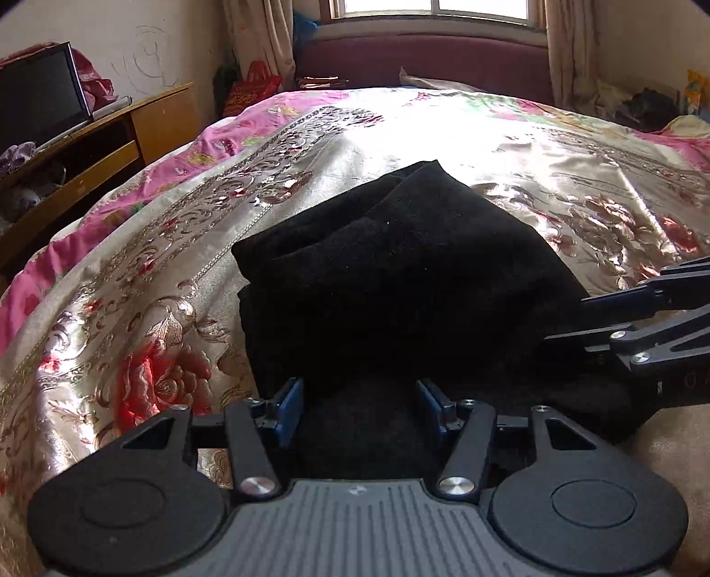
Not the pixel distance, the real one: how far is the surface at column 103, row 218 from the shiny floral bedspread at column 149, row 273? It comes to 22.8 centimetres.
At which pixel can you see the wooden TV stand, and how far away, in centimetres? column 95, row 141, 78.4 centimetres
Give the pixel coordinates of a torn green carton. I don't see any torn green carton in this image.
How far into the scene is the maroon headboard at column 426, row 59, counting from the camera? About 165.2 centimetres.
